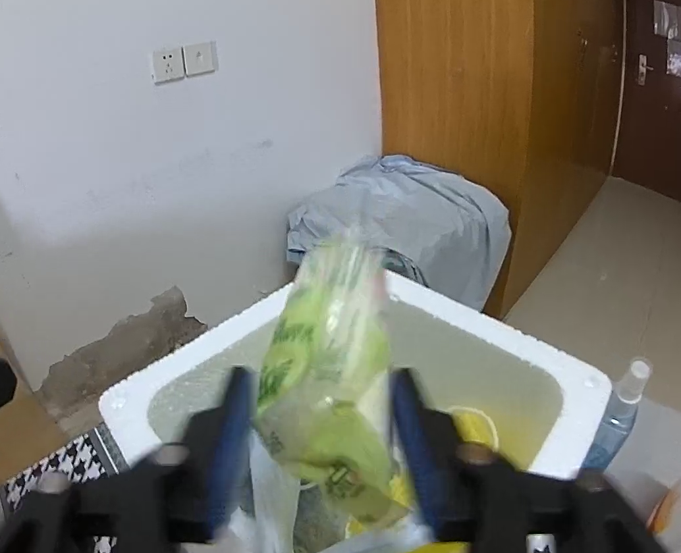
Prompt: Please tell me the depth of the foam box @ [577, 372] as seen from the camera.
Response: Roughly 16cm.

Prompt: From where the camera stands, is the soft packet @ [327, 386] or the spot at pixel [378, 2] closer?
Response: It looks like the soft packet @ [327, 386] is nearer.

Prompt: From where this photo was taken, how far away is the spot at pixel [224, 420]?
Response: About 9cm.

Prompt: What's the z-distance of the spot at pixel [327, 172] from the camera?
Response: Looks like 138cm.

